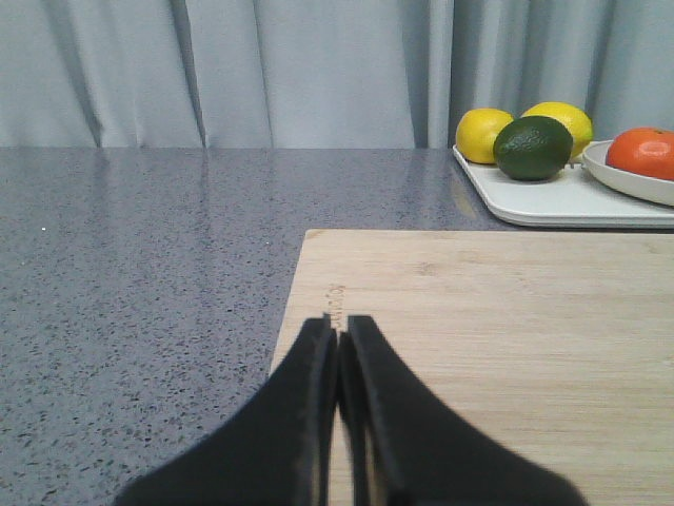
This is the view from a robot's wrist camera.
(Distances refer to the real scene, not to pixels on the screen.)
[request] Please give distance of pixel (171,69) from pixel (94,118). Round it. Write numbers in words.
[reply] Thirteen centimetres
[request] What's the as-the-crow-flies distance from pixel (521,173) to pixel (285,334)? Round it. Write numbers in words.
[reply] Thirty-five centimetres
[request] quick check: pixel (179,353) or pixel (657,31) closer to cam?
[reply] Pixel (179,353)
